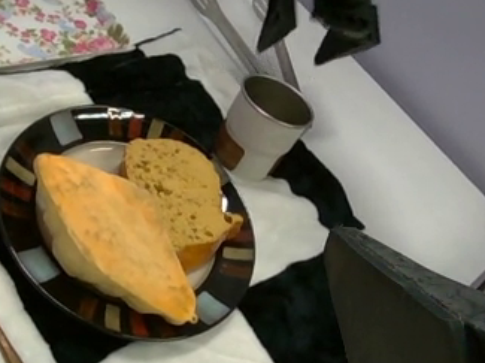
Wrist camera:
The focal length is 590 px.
Tell me the distance from the viewpoint to the plate at (90,133). Answer in centimeters. 51.2 cm.
Project the fingertip-to-bread at (100,223) vector onto the approach axis: how long is it, in centimeters? 15.3 cm.
what's the side-to-side gap from the fingers to the plate at (90,133)
Answer in centimeters. 6.8 cm to the left.
sideways offset the bread at (100,223) vs gripper
Answer in centimeters. 4.7 cm to the left.
